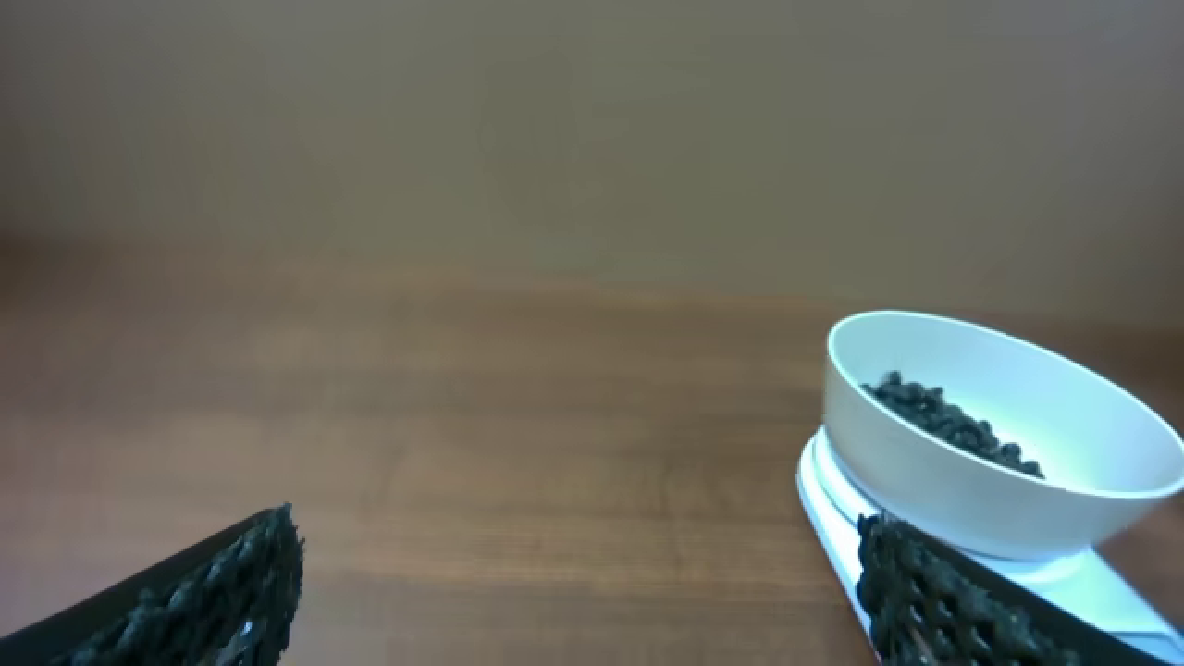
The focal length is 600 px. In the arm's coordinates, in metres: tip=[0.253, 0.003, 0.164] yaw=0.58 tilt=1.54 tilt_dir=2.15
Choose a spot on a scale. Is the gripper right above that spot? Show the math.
Scale: at (1075, 581)
Spot straight below the gripper: below the picture
Offset right in the picture: about 0.266 m
Offset up in the picture: about 0.141 m
Picture right, in the arm's axes = (cos(yaw), sin(yaw)) = (cos(0.58), sin(0.58)) = (0.836, 0.548)
Picture up, in the arm's axes = (-sin(yaw), cos(yaw)) = (-0.548, 0.836)
Move = offset right * picture right + offset up * picture up = 0.266 * (0.836, 0.548) + 0.141 * (-0.548, 0.836) = (0.145, 0.264) m
New position = tip + move = (0.253, 0.003) + (0.145, 0.264) = (0.398, 0.267) m
Distance to move = sqrt(0.145^2 + 0.264^2) = 0.301 m
Lined up (within 0.02 m)? 0.301 >= 0.02, so no
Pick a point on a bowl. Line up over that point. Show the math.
Bowl: at (1103, 444)
Spot straight below the gripper: below the picture
Offset right in the picture: about 0.294 m
Offset up in the picture: about 0.192 m
Picture right, in the arm's axes = (cos(yaw), sin(yaw)) = (cos(0.58), sin(0.58)) = (0.836, 0.548)
Picture up, in the arm's axes = (-sin(yaw), cos(yaw)) = (-0.548, 0.836)
Move = offset right * picture right + offset up * picture up = 0.294 * (0.836, 0.548) + 0.192 * (-0.548, 0.836) = (0.141, 0.322) m
New position = tip + move = (0.253, 0.003) + (0.141, 0.322) = (0.394, 0.325) m
Distance to move = sqrt(0.141^2 + 0.322^2) = 0.352 m
Lined up to begin with (within 0.02 m)? 0.352 >= 0.02, so no
